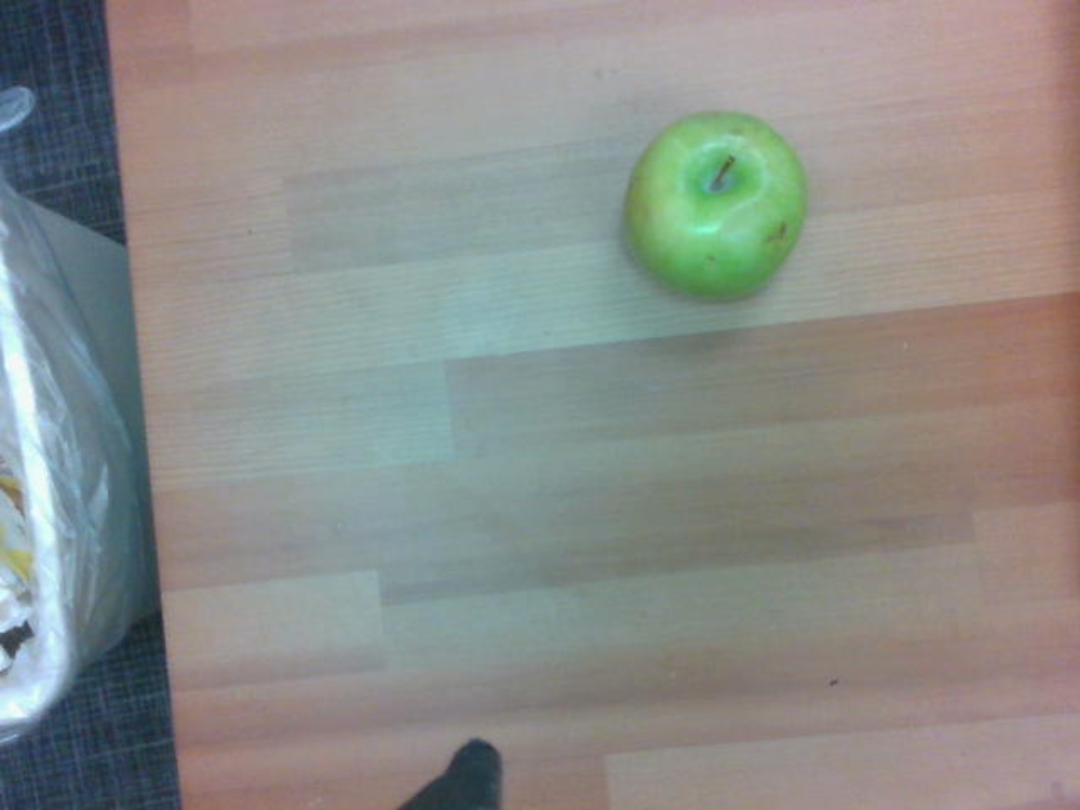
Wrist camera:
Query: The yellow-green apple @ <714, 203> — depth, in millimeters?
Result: About 369 mm
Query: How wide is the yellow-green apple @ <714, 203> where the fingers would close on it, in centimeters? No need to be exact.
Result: About 7 cm
